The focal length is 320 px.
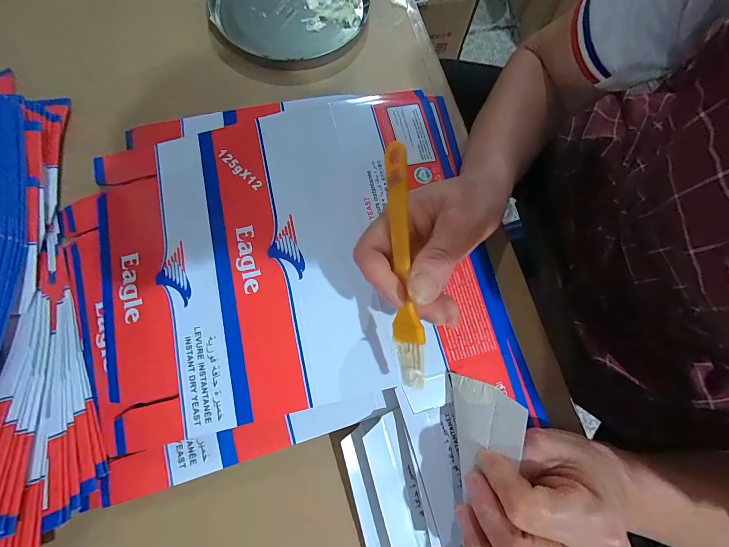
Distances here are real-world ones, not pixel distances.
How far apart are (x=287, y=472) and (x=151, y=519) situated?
9.9 centimetres

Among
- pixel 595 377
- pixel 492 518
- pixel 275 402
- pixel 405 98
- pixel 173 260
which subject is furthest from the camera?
pixel 595 377

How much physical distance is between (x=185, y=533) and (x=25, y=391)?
0.146m

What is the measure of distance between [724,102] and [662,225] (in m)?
0.176

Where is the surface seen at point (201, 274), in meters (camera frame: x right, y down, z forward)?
(-0.125, 0.001, 0.244)

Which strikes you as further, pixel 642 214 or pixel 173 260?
pixel 642 214

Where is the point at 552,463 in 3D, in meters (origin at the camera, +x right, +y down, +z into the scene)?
(0.105, 0.106, 0.178)

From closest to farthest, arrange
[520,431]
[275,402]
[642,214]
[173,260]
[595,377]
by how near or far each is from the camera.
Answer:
[520,431]
[275,402]
[173,260]
[642,214]
[595,377]

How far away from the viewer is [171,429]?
0.220m

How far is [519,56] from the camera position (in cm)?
30.8

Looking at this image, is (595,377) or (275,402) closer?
(275,402)

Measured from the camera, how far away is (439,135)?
28.9cm

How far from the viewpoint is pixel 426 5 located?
2.747 ft

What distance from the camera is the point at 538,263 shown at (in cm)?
42.2

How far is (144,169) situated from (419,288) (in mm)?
250

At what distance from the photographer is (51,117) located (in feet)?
0.914

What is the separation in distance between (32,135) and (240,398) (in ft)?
0.870

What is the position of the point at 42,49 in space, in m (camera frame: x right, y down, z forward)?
(-0.429, -0.298, 0.423)

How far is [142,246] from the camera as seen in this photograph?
0.249 m

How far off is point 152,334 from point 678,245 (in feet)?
1.526

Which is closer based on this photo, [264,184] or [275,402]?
[275,402]

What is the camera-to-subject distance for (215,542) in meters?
0.223

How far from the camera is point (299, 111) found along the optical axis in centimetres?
28.0
